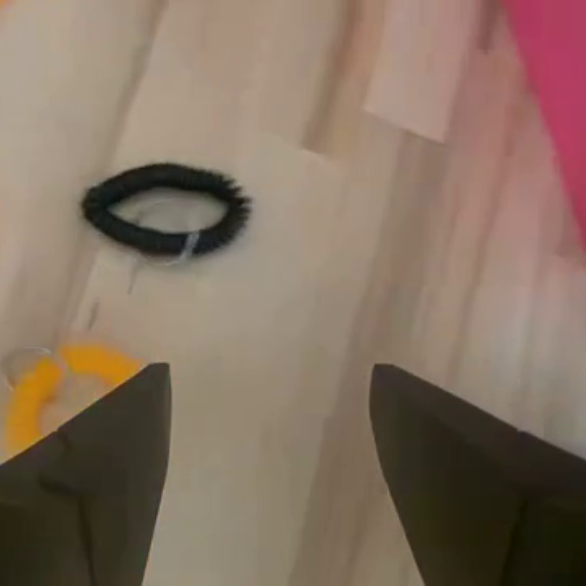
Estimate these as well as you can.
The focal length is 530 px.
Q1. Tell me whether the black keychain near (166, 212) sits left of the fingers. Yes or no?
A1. yes

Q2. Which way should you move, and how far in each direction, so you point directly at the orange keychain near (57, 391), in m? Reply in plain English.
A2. 0.072 m to the left and 0.044 m down, then it's aligned.

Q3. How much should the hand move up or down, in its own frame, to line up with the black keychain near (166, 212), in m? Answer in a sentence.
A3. Shift 0.014 m up to line up.

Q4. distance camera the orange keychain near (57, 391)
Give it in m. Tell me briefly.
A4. Close to 0.192 m.

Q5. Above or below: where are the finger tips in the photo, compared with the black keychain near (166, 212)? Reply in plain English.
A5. The finger tips appear below the black keychain near (166, 212) in the photo.

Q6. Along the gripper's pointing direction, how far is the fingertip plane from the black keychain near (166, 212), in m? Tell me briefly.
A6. Estimated 0.108 m.

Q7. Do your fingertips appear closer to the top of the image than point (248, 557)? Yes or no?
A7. Yes.

